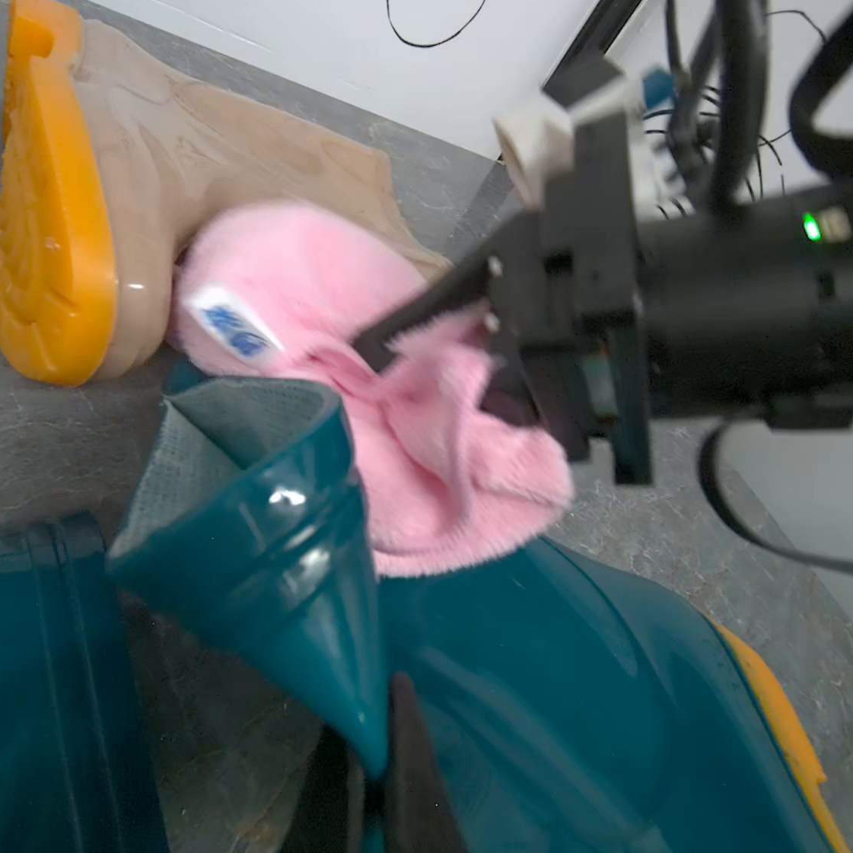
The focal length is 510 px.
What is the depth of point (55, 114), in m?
0.158
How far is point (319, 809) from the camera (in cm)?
6.3
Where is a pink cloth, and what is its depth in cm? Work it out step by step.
Pixel: (285, 277)
Opposite edges: (229, 212), (523, 542)
Apparent size = √((523 - 229)² + (542 - 212)²) = 442 px
Actual size ≈ 15.8 cm
Depth = focal length × actual size / apparent size = 510 × 15.8 / 442 = 18.2 cm
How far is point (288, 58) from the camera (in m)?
0.528
